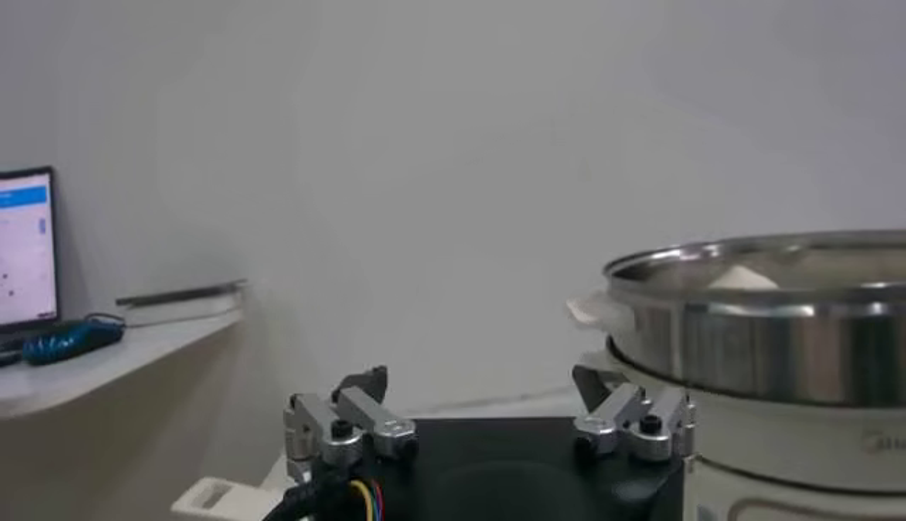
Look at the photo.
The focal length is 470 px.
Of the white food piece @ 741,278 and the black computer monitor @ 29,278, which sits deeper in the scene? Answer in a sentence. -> The black computer monitor sits farther back.
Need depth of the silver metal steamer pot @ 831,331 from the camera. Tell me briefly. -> Around 10.5 inches.
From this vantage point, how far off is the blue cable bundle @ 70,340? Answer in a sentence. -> It's about 18.9 inches away.
